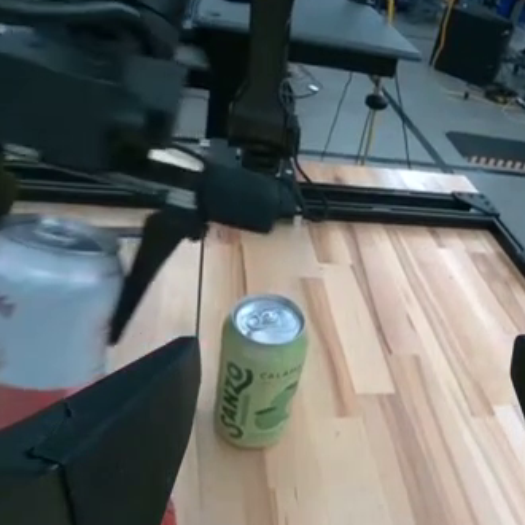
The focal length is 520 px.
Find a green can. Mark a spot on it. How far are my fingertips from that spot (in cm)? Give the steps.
Where the fingertips would meet: pixel (365, 354), depth: about 10.9 cm
Green can: pixel (260, 371), depth: about 36.8 cm
Forward = object depth - fingertip depth = 36.8 - 10.9 = 25.9 cm
Right of the fingertips: about -5.0 cm
Down from the fingertips: about 5.6 cm
Distance = sqrt(forward^2 + right^2 + down^2) = sqrt(25.9^2 + (-5.0)^2 + 5.6^2) = 27.0 cm
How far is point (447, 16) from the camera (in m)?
4.609
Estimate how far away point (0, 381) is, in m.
0.235
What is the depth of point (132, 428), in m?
0.076
